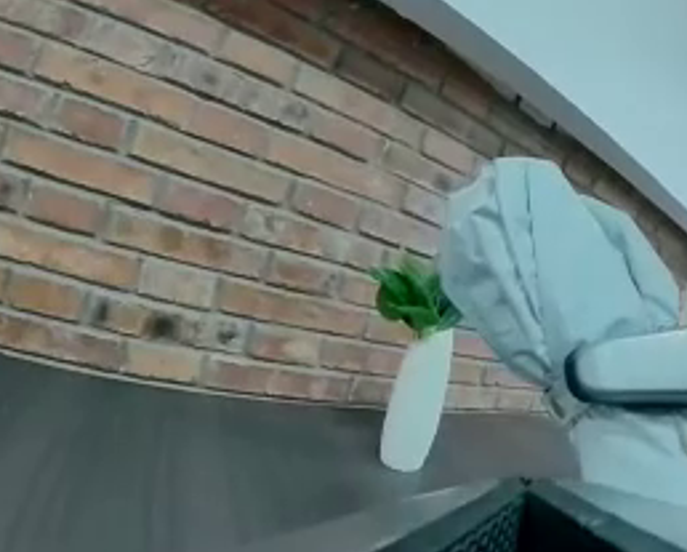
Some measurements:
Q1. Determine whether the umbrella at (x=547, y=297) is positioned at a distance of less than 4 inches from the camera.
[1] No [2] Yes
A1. [1]

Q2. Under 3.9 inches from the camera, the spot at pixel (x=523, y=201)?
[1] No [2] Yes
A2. [1]

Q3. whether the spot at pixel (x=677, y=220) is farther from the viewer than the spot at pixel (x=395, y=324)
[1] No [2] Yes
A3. [2]

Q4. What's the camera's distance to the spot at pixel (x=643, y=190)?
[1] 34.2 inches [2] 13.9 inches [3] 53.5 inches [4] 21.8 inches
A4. [1]

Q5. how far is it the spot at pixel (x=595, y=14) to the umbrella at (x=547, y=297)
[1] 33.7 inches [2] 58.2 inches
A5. [1]

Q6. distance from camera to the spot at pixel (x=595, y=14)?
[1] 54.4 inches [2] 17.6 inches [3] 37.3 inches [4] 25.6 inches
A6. [4]

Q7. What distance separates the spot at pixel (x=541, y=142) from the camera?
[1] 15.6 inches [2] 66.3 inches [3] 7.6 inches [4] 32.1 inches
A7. [4]

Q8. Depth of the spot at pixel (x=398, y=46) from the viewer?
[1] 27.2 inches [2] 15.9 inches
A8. [1]

